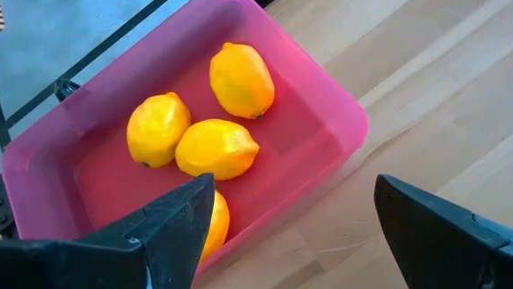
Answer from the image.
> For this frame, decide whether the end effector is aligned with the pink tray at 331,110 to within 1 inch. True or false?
false
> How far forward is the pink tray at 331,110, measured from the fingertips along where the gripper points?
About 15.0 centimetres.
